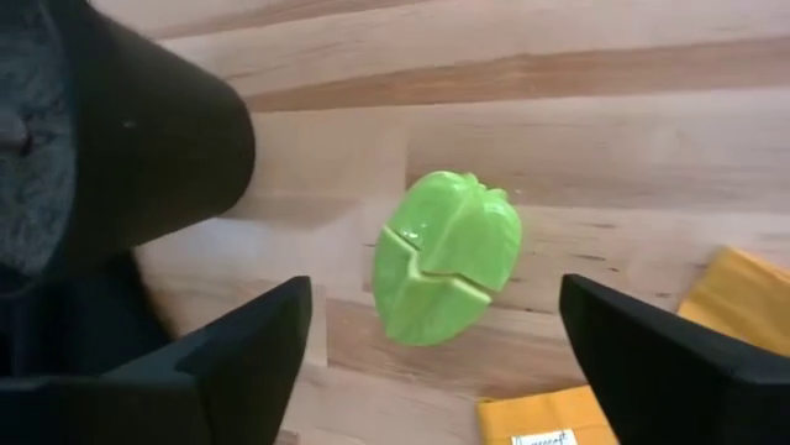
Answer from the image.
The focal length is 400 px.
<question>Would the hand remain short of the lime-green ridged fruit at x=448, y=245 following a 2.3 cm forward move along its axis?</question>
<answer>Yep</answer>
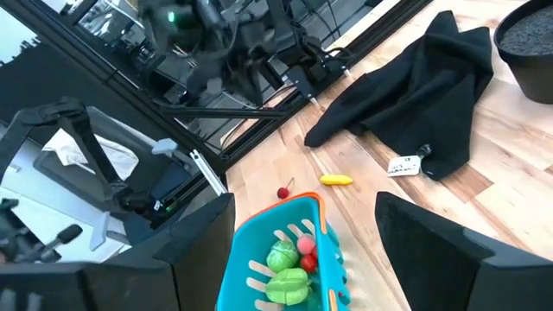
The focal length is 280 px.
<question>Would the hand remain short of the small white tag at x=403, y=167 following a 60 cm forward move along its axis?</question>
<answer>Nope</answer>
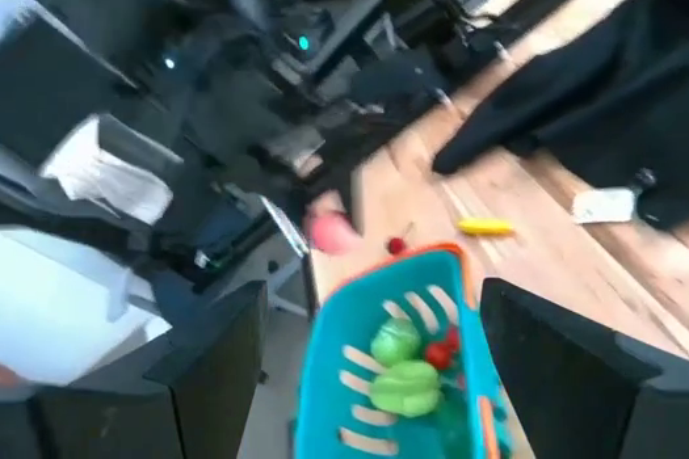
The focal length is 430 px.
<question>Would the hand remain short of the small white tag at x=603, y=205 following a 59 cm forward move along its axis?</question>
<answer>Nope</answer>
